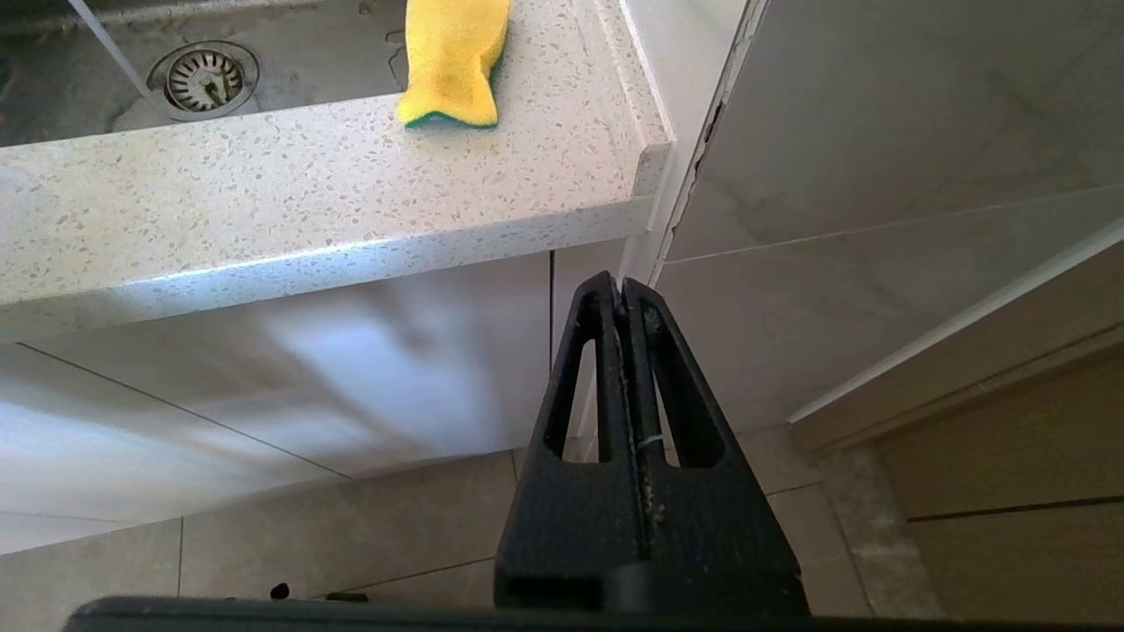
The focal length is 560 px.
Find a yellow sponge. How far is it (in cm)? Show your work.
Position in the image: (454, 27)
Opposite edges: (408, 58), (492, 66)
Size in pixels = √((492 − 408)² + (66 − 58)²) = 84 px
Physical size ≈ 4.8 cm
Depth = focal length × physical size ÷ size in pixels = 560 × 4.8 ÷ 84 = 32.0 cm
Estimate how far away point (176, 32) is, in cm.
63.9
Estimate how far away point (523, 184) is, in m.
0.301
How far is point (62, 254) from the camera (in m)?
0.281
